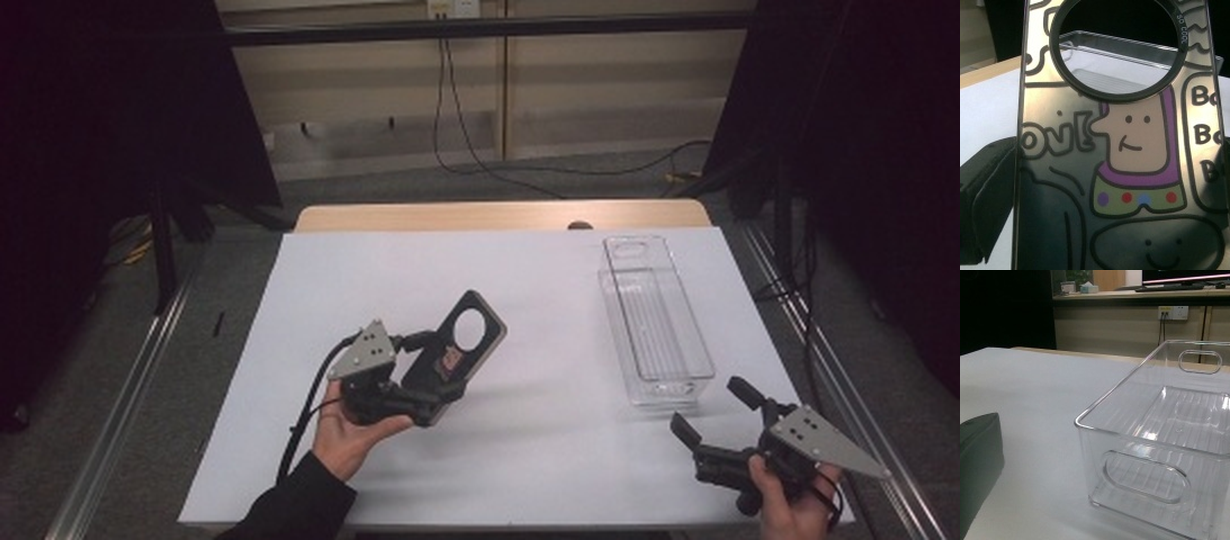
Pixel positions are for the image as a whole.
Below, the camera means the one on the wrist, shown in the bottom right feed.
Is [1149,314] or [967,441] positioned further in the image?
[1149,314]

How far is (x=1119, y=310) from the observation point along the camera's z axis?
5.196 ft

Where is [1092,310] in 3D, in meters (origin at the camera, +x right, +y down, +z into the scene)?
(-0.019, -0.644, 1.672)

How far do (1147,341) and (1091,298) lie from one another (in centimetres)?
45.6

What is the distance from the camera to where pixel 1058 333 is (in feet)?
6.20

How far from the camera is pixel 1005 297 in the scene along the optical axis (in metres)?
1.45

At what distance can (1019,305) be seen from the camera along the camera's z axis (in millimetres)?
1485

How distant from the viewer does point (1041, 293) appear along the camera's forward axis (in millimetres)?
1406

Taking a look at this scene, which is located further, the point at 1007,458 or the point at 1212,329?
the point at 1212,329

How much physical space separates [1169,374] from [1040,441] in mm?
217

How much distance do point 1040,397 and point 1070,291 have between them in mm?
1928

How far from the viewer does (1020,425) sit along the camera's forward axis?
0.31 meters

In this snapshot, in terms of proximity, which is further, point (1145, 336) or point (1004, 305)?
point (1145, 336)

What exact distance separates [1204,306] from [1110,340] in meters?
0.63

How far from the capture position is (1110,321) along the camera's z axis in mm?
1646

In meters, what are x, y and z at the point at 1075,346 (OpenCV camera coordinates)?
(-0.150, -0.443, 1.872)

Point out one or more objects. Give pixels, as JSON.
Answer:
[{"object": "clear plastic bin", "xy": [1169, 439]}]

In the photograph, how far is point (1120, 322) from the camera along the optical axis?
1.62m
